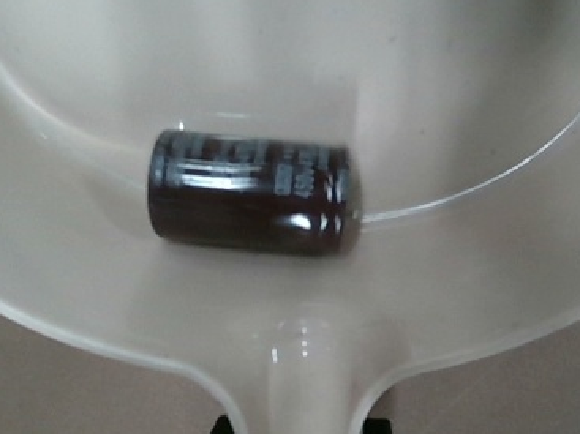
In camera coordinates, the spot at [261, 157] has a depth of 165 millimetres.
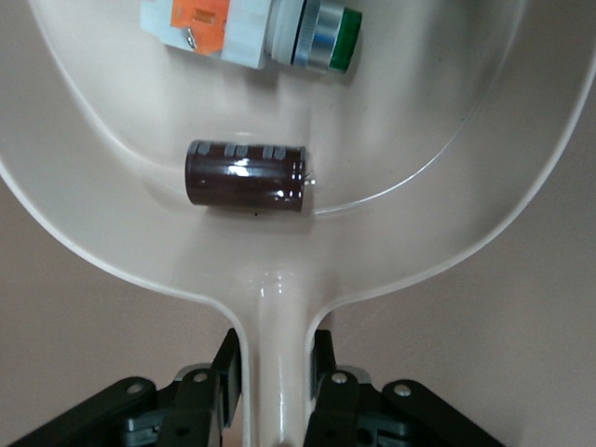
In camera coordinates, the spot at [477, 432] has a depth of 91 millimetres.
